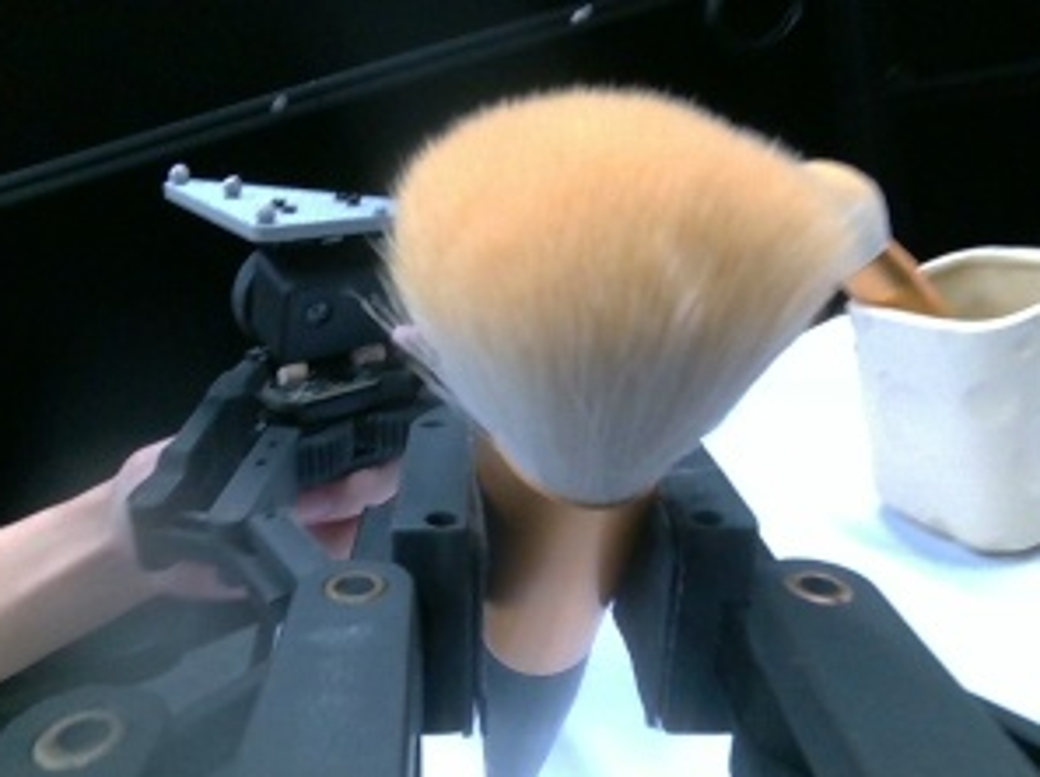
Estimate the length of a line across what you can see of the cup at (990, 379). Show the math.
Physical size: about 13.8 cm
Edges: (990, 250), (990, 551)
Apparent size = 551 - 250 = 301 px
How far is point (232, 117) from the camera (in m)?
1.168
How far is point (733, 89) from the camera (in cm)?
131.5
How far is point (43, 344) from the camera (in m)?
1.220
